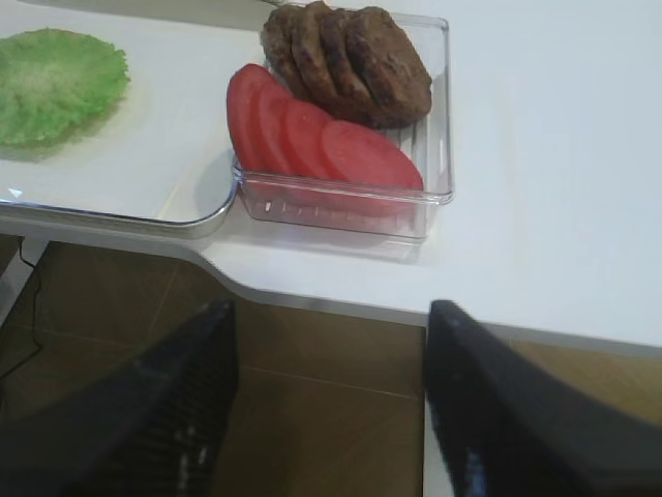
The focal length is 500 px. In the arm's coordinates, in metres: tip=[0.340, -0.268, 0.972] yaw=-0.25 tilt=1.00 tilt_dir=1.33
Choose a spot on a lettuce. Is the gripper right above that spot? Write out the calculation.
Lettuce: at (57, 84)
Spot straight below the gripper: (334, 471)
Error right in the image ≈ -0.203 m
Error up in the image ≈ 0.256 m
Image right, in the arm's axes = (cos(yaw), sin(yaw)) = (cos(-0.25), sin(-0.25)) = (0.969, -0.247)
Image up, in the arm's axes = (-sin(yaw), cos(yaw)) = (0.247, 0.969)
Move = error right * image right + error up * image up = -0.203 * (0.969, -0.247) + 0.256 * (0.247, 0.969) = (-0.133, 0.298) m
Target = tip + move = (0.340, -0.268) + (-0.133, 0.298) = (0.207, 0.030) m
Distance to move = sqrt((-0.133)^2 + 0.298^2) = 0.326 m
Lined up (within 0.02 m)? 0.326 >= 0.02, so no
